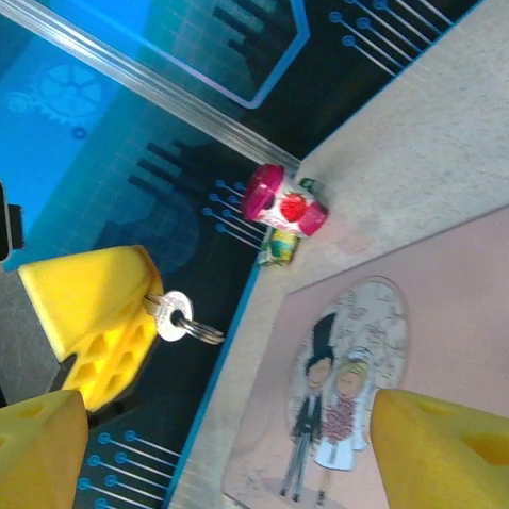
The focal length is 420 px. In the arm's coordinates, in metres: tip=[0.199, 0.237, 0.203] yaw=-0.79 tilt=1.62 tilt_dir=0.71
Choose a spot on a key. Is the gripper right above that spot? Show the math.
Key: at (171, 309)
Going straight down, the gripper lands: right of the picture
Gap right in the picture ≈ -0.007 m
Gap up in the picture ≈ 0.043 m
Picture right, in the arm's axes = (cos(yaw), sin(yaw)) = (cos(-0.79), sin(-0.79)) = (0.704, -0.710)
Picture up, in the arm's axes = (-sin(yaw), cos(yaw)) = (0.710, 0.704)
Move = gap right × picture right + gap up × picture up = -0.007 × (0.704, -0.710) + 0.043 × (0.710, 0.704) = (0.026, 0.035) m
New position = tip + move = (0.199, 0.237) + (0.026, 0.035) = (0.225, 0.272) m
Length of the move = √(0.026² + 0.035²) = 0.044 m
Lined up (within 0.02 m)? 0.044 ≥ 0.02, so no
